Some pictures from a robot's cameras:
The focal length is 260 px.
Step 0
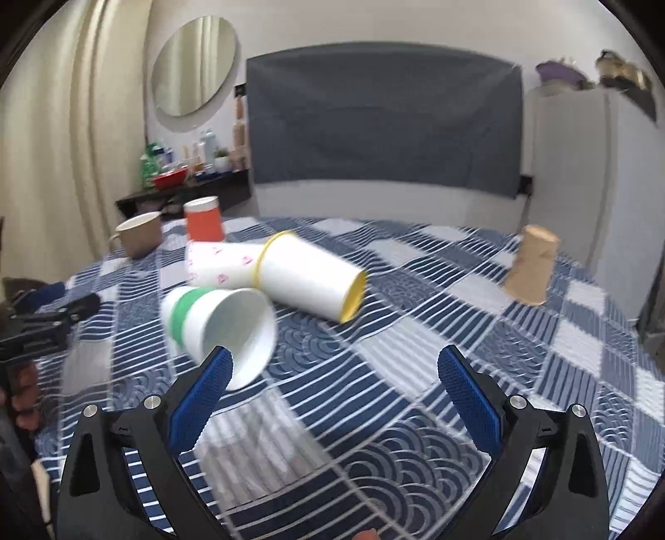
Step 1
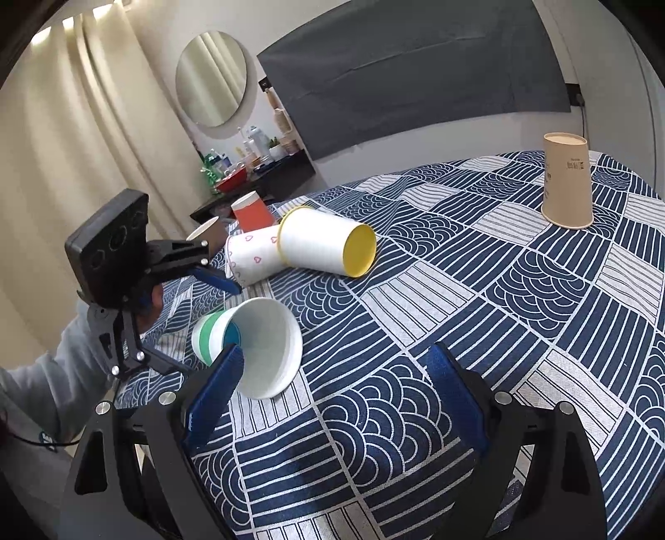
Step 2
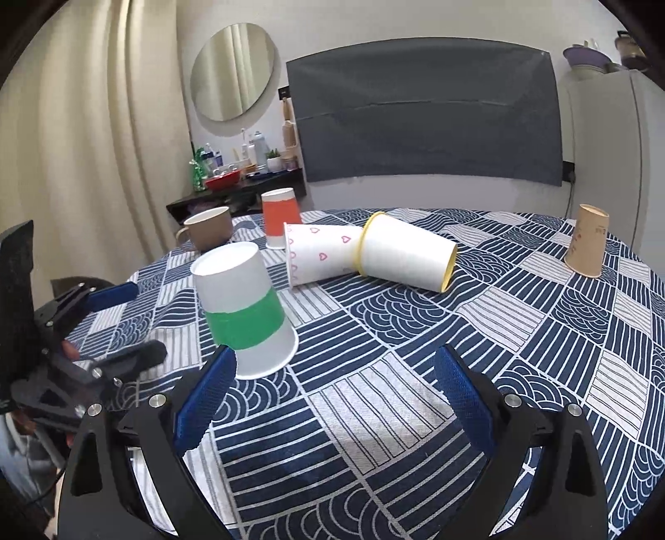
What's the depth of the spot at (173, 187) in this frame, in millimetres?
1087 mm.
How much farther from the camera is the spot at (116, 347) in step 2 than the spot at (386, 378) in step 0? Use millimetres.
44 mm.
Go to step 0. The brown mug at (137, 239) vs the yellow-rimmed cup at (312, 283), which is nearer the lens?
The yellow-rimmed cup.
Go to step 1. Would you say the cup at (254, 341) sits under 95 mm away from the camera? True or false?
False.
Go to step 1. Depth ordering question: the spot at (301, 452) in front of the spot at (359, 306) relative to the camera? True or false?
True.
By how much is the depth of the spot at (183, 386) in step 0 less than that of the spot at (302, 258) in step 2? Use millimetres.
190 mm.
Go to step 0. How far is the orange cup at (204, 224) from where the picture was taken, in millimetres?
359 mm.
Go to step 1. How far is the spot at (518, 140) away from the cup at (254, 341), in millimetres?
1033 mm.
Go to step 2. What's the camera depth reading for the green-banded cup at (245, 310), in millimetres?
166 mm.
